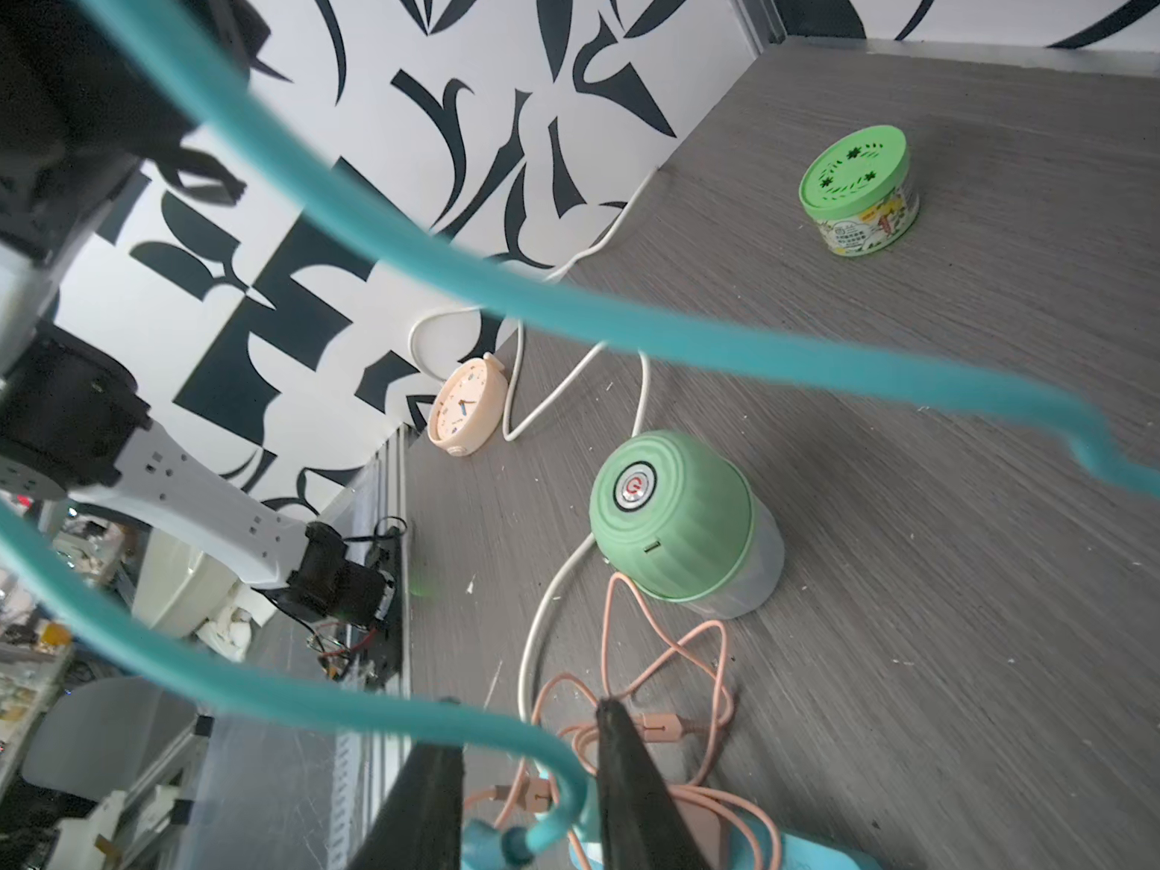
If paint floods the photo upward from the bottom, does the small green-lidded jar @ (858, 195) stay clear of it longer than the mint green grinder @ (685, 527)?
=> Yes.
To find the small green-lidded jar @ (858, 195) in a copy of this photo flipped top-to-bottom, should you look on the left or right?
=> Right.
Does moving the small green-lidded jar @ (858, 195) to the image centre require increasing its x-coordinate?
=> No.
